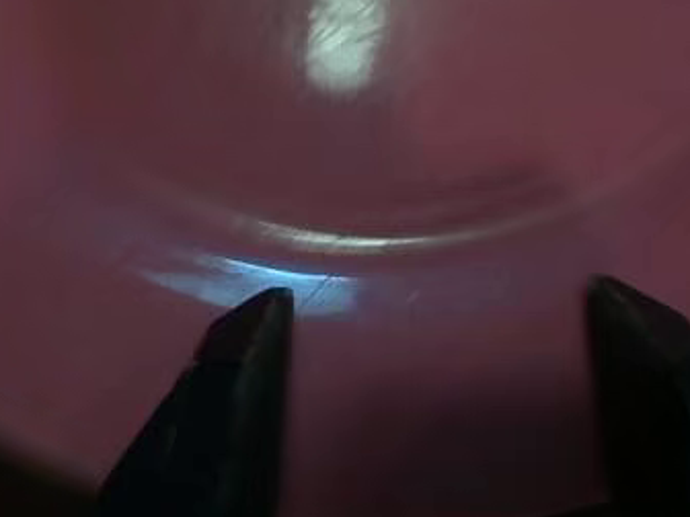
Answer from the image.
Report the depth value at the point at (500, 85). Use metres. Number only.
0.124
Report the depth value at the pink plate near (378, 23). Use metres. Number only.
0.126
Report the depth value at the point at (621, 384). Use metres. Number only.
0.091
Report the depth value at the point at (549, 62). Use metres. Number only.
0.122
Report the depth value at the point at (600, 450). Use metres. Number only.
0.100
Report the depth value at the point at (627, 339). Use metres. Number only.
0.091
